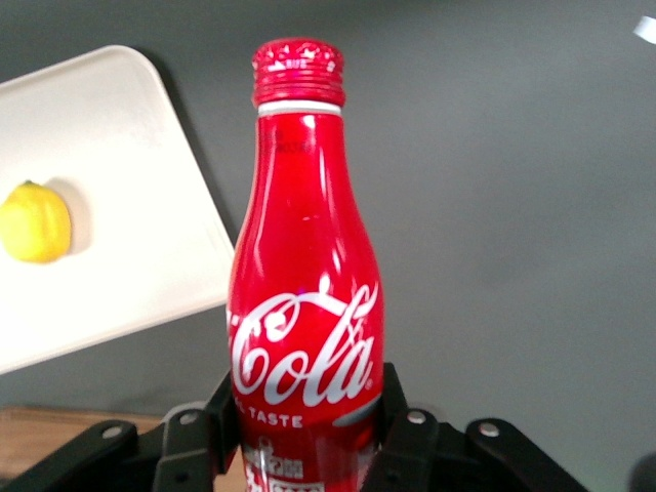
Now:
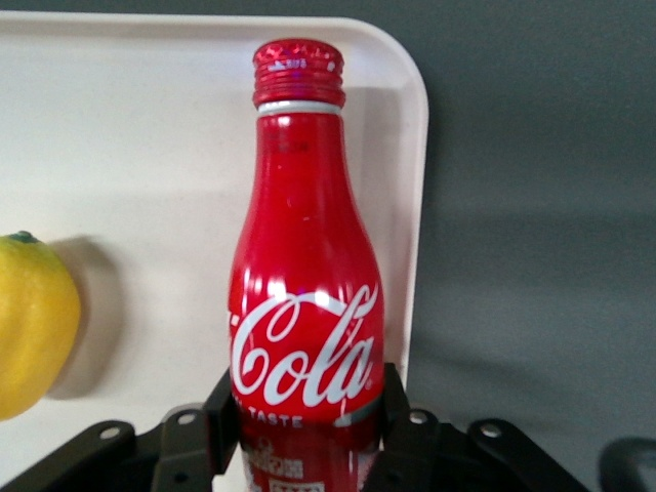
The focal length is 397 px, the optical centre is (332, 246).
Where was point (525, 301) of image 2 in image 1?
[241, 134]
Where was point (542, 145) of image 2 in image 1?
[214, 65]
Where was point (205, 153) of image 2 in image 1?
[80, 122]
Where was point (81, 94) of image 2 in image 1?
[14, 116]
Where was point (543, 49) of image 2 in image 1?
[195, 24]
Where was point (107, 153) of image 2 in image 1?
[38, 138]
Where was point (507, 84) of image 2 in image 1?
[188, 44]
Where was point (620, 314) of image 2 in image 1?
hidden
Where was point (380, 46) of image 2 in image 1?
[126, 50]
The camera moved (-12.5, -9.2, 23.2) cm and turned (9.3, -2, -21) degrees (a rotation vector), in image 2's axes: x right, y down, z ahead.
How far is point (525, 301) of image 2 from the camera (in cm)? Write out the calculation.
Same point in image 1: (241, 134)
Lens distortion: small
Corrected for the turn = (241, 134) rotated by (-9.3, 2, 21) degrees = (291, 179)
Disparity in x = 291 - 525 = -234 px
Pixels from centre = 291 - 332 = -41 px
Depth = (focal length · move right - pixels from centre · move ahead) / disparity = (397 · (-12.5) - (-41) · 23.2) / (-234) = (-4962.5 - (-951.2)) / (-234) = -4011.3 / (-234) = 17.1 cm
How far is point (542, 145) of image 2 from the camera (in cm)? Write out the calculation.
Same point in image 1: (214, 65)
Lens distortion: small
Corrected for the turn = (214, 65) rotated by (-9.3, 2, 21) degrees = (292, 113)
Disparity in x = 292 - 542 = -250 px
Pixels from centre = 292 - 332 = -40 px
Depth = (focal length · move right - pixels from centre · move ahead) / disparity = (397 · (-12.5) - (-40) · 23.2) / (-250) = (-4962.5 - (-928)) / (-250) = -4034.5 / (-250) = 16.1 cm
